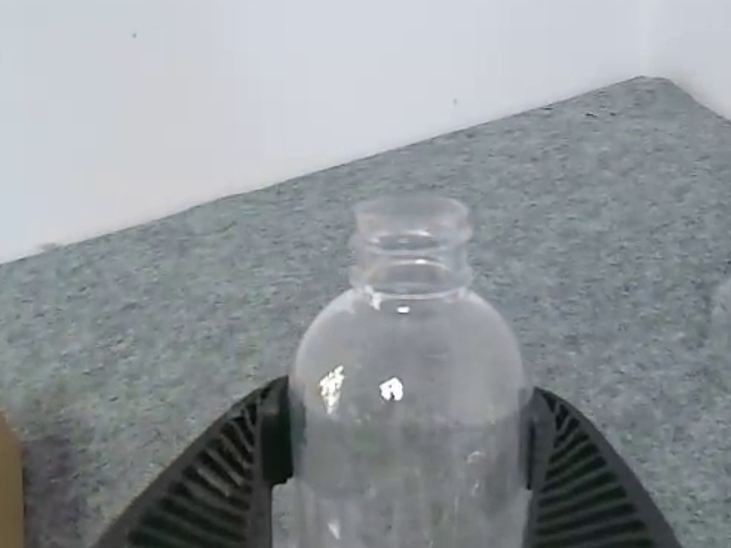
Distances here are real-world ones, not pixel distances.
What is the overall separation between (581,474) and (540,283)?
11.90 inches

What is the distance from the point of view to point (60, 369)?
1.279 ft

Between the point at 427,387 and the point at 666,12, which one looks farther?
the point at 666,12

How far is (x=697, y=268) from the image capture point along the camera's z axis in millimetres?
379

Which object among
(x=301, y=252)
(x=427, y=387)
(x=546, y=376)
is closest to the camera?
(x=427, y=387)

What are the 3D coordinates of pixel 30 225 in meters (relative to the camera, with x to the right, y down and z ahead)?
(-0.225, -0.033, 0.472)

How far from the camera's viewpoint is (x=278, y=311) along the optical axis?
40.1 cm

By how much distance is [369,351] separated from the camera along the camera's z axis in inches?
4.56

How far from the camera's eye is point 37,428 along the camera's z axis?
0.357 metres

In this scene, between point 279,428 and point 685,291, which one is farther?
point 685,291

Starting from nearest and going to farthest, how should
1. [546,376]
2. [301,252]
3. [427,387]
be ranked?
[427,387]
[546,376]
[301,252]

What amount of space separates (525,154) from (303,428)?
425 mm

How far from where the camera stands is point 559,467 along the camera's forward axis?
102 mm

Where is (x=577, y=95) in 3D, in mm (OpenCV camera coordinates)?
(186, -157, 573)

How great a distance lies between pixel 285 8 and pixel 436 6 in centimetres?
11.2

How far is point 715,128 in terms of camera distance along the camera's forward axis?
0.500m

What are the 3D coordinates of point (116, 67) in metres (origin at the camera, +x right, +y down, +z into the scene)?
(-0.156, -0.130, 0.434)

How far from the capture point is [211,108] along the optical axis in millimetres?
469

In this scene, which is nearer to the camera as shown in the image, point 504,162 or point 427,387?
point 427,387

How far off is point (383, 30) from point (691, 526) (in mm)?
372

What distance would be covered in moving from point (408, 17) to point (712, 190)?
0.804 ft

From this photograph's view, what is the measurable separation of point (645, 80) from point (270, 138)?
33.6cm

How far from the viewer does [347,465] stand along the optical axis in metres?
0.116
